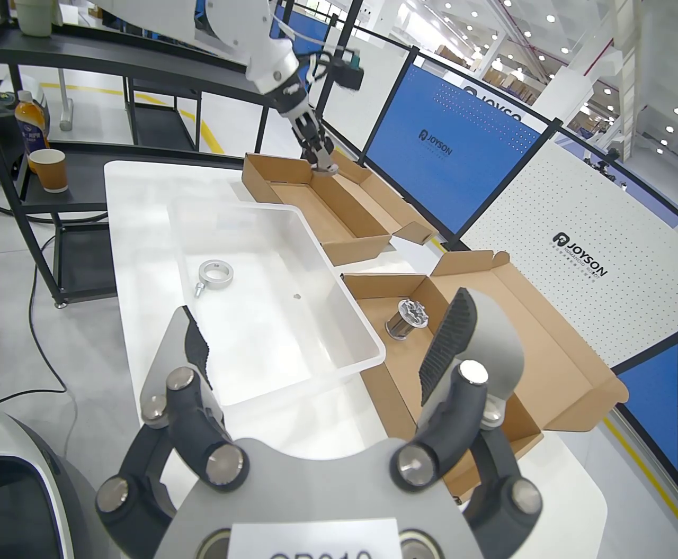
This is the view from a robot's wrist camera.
**Question:** Judging by the image, how wide do you think the toothed cylinder is? Give it in centimeters.
**Answer:** Roughly 4.6 cm

**Question:** Tell me the actual length of the toothed cylinder. Give it in centimeters.
**Answer:** Roughly 7.4 cm

**Question:** Tell me how far into the scene the shaft collar sits, measured from the camera. Give it in centimeters.
**Answer:** Roughly 38.9 cm

